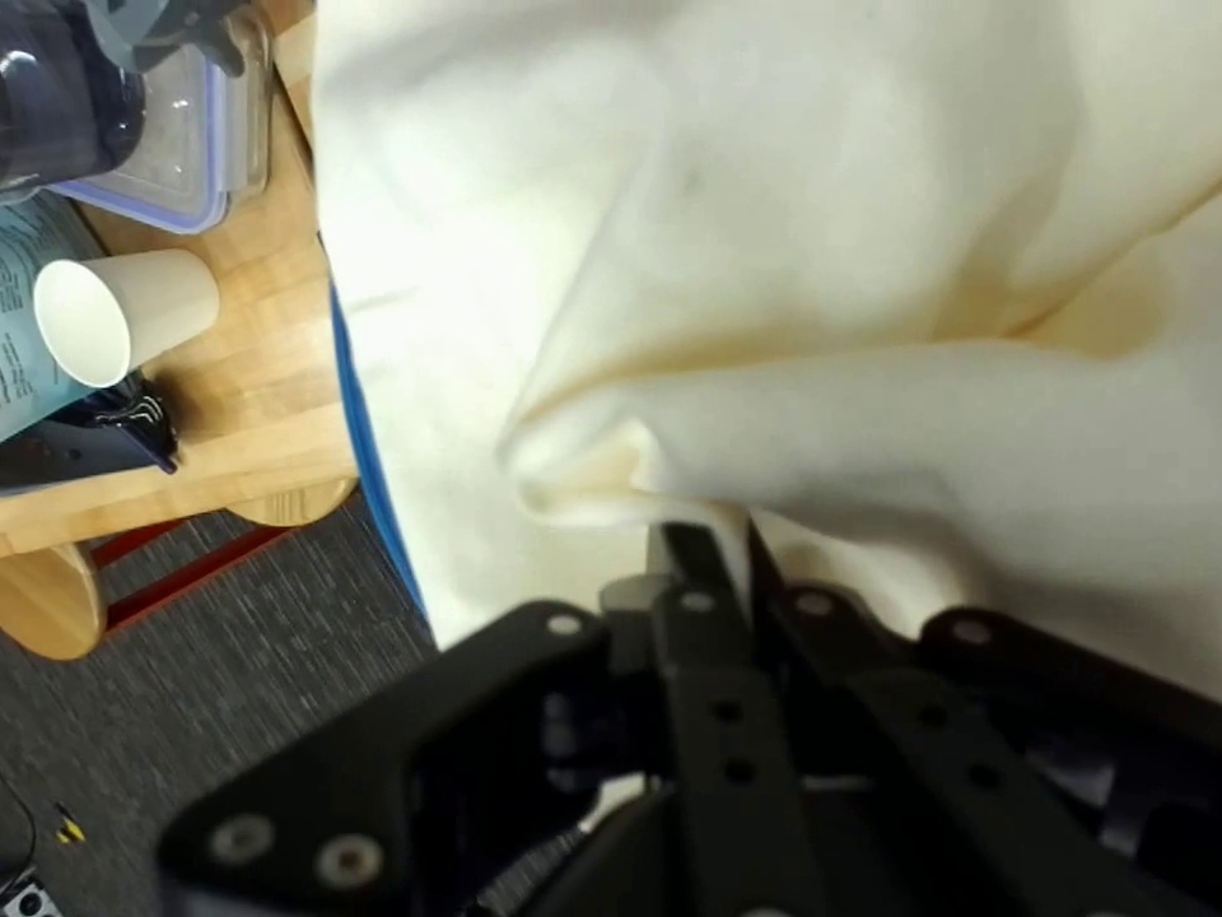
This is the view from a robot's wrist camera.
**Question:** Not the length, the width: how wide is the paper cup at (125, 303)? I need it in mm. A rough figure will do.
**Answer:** 71 mm

